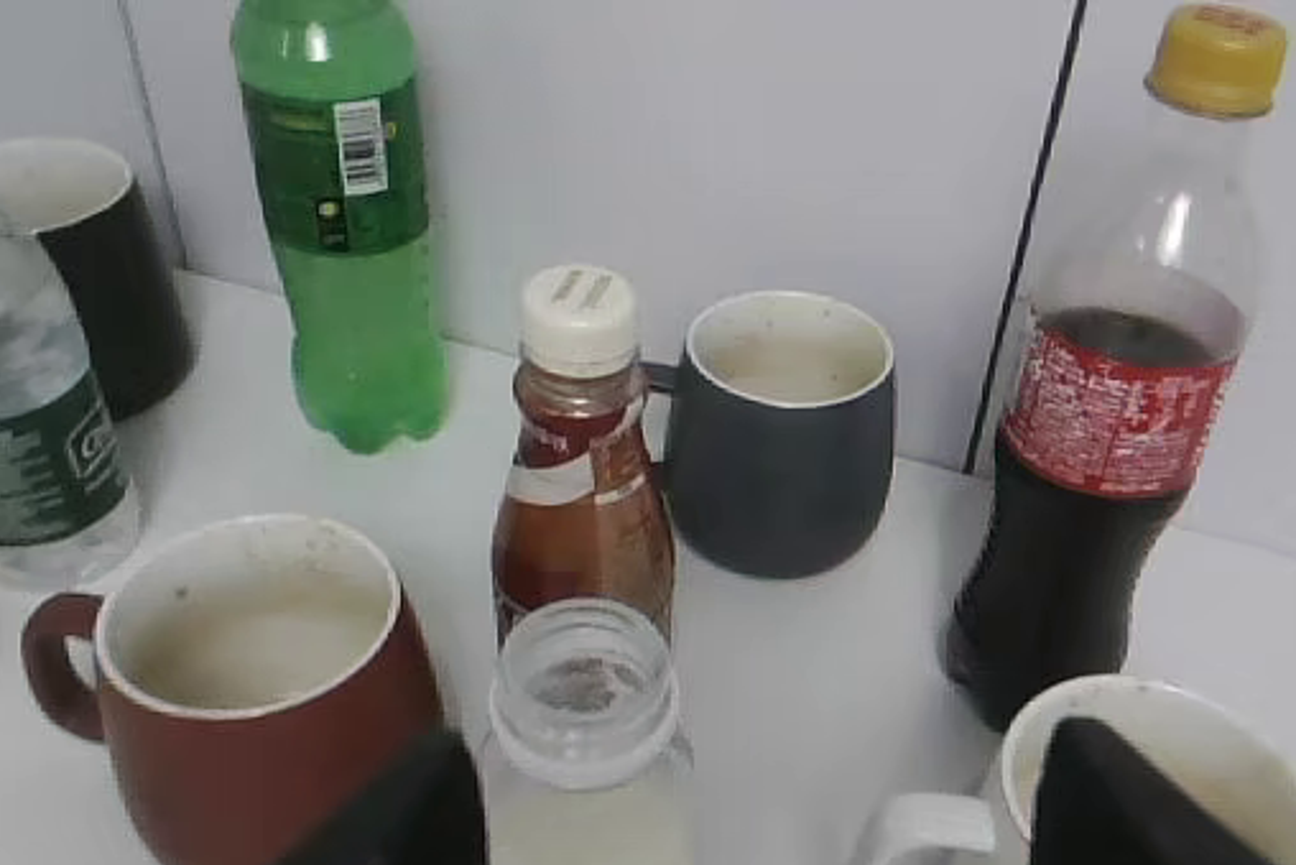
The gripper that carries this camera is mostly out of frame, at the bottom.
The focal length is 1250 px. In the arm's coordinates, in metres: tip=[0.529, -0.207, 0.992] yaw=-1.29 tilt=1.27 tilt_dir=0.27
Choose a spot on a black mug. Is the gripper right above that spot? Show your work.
Black mug: at (779, 465)
Spot straight below the gripper: below the picture
Offset right in the picture ~ 0.019 m
Offset up in the picture ~ 0.275 m
Picture right, in the arm's axes = (cos(yaw), sin(yaw)) = (cos(-1.29), sin(-1.29)) = (0.277, -0.961)
Picture up, in the arm's axes = (-sin(yaw), cos(yaw)) = (0.961, 0.277)
Move = offset right * picture right + offset up * picture up = 0.019 * (0.277, -0.961) + 0.275 * (0.961, 0.277) = (0.270, 0.058) m
New position = tip + move = (0.529, -0.207) + (0.270, 0.058) = (0.799, -0.149) m
Distance to move = sqrt(0.270**2 + 0.058**2) = 0.276 m
Lined up (within 0.02 m)? 0.276 >= 0.02, so no
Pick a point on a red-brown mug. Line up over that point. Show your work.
Red-brown mug: at (261, 664)
Spot straight below the gripper: below the picture
Offset right in the picture ~ -0.139 m
Offset up in the picture ~ 0.196 m
Picture right, in the arm's axes = (cos(yaw), sin(yaw)) = (cos(-1.29), sin(-1.29)) = (0.277, -0.961)
Picture up, in the arm's axes = (-sin(yaw), cos(yaw)) = (0.961, 0.277)
Move = offset right * picture right + offset up * picture up = -0.139 * (0.277, -0.961) + 0.196 * (0.961, 0.277) = (0.150, 0.188) m
New position = tip + move = (0.529, -0.207) + (0.150, 0.188) = (0.679, -0.019) m
Distance to move = sqrt(0.150**2 + 0.188**2) = 0.241 m
Lined up before moving (within 0.02 m)? 0.241 >= 0.02, so no
